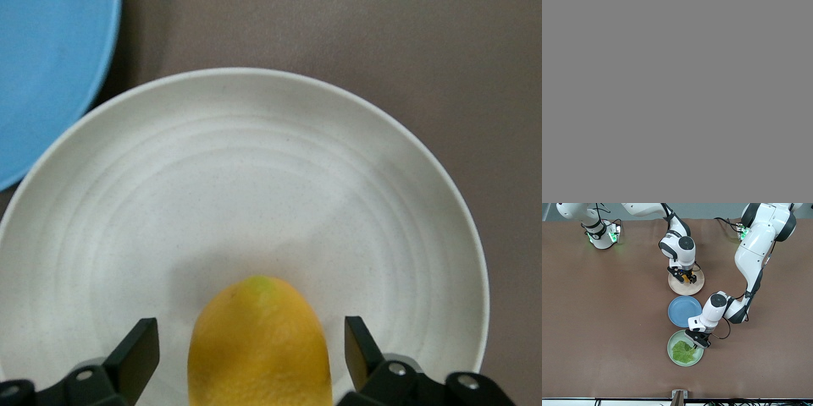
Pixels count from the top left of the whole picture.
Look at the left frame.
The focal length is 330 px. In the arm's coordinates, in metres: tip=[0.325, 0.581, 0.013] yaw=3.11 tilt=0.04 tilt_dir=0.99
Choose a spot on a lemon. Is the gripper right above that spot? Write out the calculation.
Lemon: pixel (258, 346)
Spot straight below the gripper: (251, 323)
Gap right in the picture ≈ 0.006 m
Gap up in the picture ≈ 0.012 m (as if seen from straight overhead; perspective puts the point's pixel below the landing spot)
Picture right, in the arm's axes = (cos(yaw), sin(yaw)) = (cos(3.11), sin(3.11)) = (-1.000, 0.032)
Picture up, in the arm's axes = (-sin(yaw), cos(yaw)) = (-0.032, -1.000)
Move = gap right × picture right + gap up × picture up = 0.006 × (-1.000, 0.032) + 0.012 × (-0.032, -1.000) = (-0.006, -0.012) m
Target = tip + move = (0.325, 0.581) + (-0.006, -0.012) = (0.319, 0.569) m
Length of the move = √((-0.006)² + (-0.012)²) = 0.013 m
Lined up (within 0.02 m)? 0.013 < 0.02, so yes
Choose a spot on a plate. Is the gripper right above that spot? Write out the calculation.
Plate: pixel (254, 169)
Spot straight below the gripper: (251, 323)
Gap right in the picture ≈ 0.003 m
Gap up in the picture ≈ 0.076 m
Picture right, in the arm's axes = (cos(yaw), sin(yaw)) = (cos(3.11), sin(3.11)) = (-1.000, 0.032)
Picture up, in the arm's axes = (-sin(yaw), cos(yaw)) = (-0.032, -1.000)
Move = gap right × picture right + gap up × picture up = 0.003 × (-1.000, 0.032) + 0.076 × (-0.032, -1.000) = (-0.005, -0.076) m
Target = tip + move = (0.325, 0.581) + (-0.005, -0.076) = (0.320, 0.505) m
Length of the move = √((-0.005)² + (-0.076)²) = 0.076 m
Lined up (within 0.02 m)? 0.076 ≥ 0.02, so no
